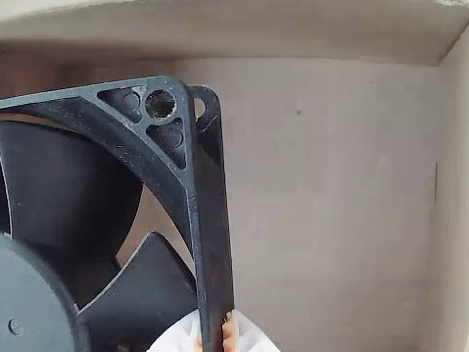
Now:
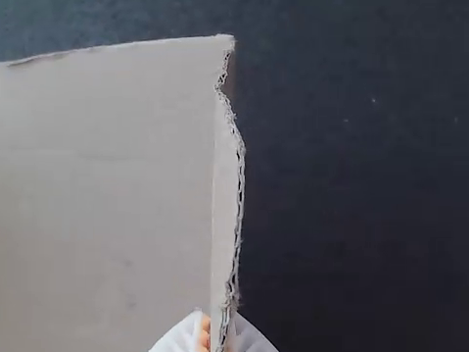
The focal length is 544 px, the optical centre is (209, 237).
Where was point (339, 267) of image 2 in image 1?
out of view
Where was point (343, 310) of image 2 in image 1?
out of view
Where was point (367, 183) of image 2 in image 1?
out of view
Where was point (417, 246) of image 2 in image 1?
out of view
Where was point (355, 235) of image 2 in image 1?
out of view
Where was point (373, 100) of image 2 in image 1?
out of view
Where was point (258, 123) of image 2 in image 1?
out of view
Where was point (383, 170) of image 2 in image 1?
out of view
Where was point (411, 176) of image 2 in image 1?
out of view
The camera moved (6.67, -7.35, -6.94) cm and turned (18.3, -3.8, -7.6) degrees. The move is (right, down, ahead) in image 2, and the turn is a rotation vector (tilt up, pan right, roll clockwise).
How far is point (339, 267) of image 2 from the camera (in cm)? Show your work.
In image 1: out of view, so can't triangulate
Depth ≈ 26.3 cm
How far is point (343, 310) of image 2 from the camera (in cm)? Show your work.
In image 1: out of view, so can't triangulate
Depth ≈ 25.7 cm
